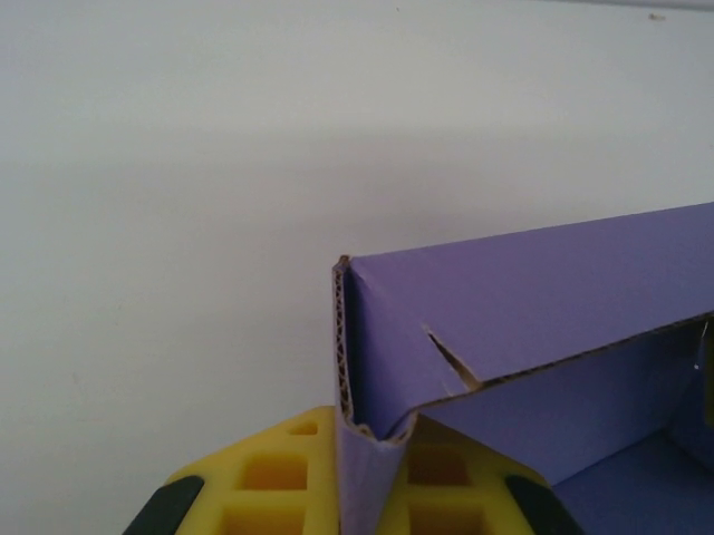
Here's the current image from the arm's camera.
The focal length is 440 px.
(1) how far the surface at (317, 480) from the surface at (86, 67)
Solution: 31.9 centimeters
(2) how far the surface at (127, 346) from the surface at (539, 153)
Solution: 27.8 centimeters
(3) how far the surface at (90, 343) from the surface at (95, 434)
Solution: 4.0 centimeters
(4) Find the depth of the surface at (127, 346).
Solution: 19.9 centimeters
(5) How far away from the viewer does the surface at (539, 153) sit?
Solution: 30.1 centimeters
